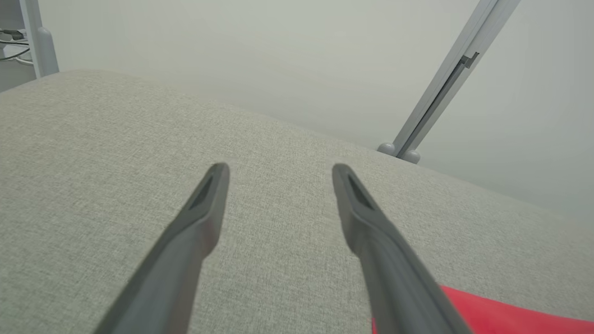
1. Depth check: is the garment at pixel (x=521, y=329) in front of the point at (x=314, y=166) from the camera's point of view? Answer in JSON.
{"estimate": true}
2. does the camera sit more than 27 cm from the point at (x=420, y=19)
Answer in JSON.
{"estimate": true}
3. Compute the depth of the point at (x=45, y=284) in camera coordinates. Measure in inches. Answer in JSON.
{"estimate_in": 6.5}
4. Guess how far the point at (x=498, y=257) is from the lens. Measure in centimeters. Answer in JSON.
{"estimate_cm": 29.6}
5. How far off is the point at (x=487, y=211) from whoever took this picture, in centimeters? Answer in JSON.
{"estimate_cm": 36.7}
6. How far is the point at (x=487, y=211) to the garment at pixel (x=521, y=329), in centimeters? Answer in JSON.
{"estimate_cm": 17.2}
